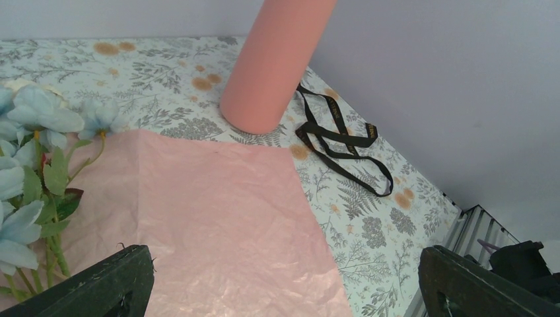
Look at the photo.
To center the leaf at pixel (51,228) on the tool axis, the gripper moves 9 in to the left and 4 in down.
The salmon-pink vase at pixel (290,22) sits 15 in from the gripper's fingertips.
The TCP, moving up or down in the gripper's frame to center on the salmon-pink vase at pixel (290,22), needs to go 3 in up.
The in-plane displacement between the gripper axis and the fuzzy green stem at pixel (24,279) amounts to 10 in to the left and 6 in down.
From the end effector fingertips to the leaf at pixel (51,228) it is 11 in.
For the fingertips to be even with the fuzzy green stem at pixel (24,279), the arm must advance 5 in.
